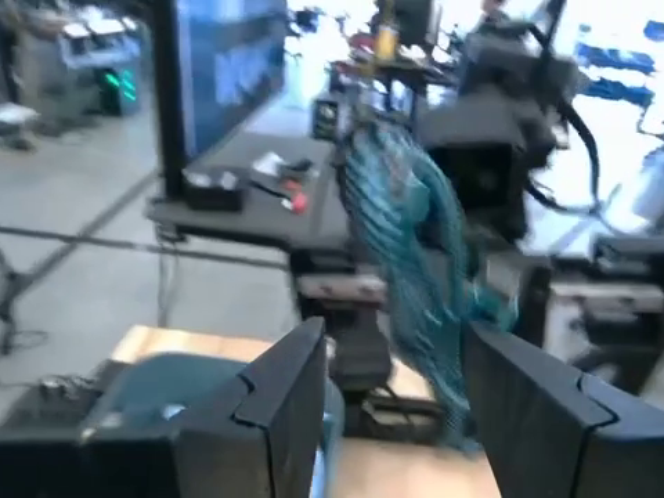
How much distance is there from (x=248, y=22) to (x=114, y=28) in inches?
148.53

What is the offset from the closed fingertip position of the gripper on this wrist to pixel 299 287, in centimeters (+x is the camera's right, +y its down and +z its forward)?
(-3.1, 0.0, 13.0)

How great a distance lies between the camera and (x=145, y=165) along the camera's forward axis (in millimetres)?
3594

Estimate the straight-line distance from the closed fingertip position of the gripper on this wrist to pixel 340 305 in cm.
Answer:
13.6

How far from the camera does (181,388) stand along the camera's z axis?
61.7 cm

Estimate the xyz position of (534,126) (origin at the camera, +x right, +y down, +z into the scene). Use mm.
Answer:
(96, -58, 207)

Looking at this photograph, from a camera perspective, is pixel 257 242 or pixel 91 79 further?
pixel 91 79

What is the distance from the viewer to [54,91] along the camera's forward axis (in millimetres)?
3844

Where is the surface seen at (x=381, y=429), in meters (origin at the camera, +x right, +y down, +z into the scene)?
(0.072, 0.262, 0.643)

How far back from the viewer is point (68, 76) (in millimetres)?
3898

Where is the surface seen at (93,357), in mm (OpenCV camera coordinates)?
(-956, 436, 1819)

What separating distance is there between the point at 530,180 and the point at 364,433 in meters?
0.523

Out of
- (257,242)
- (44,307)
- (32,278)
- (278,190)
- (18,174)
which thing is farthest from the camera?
(18,174)

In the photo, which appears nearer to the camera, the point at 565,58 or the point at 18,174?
the point at 565,58

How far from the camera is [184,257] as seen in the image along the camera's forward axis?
2.487 metres

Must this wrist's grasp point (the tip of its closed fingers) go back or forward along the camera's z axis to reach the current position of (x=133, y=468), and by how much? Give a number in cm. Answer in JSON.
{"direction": "back", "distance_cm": 7.3}

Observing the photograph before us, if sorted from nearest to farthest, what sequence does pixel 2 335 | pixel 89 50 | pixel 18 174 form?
pixel 2 335 → pixel 18 174 → pixel 89 50

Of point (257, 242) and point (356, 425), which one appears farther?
point (257, 242)

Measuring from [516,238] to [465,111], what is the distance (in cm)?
6.7

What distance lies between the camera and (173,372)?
23.91 inches

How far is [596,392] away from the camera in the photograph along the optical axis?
67 mm

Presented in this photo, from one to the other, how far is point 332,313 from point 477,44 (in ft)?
0.543

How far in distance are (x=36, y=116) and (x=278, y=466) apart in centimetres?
458.7

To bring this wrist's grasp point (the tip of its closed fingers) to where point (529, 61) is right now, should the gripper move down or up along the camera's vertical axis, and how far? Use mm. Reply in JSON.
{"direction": "up", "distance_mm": 120}

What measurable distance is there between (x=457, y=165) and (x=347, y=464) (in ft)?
1.715

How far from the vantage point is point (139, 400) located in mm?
580

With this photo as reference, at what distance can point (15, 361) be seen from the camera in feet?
5.820
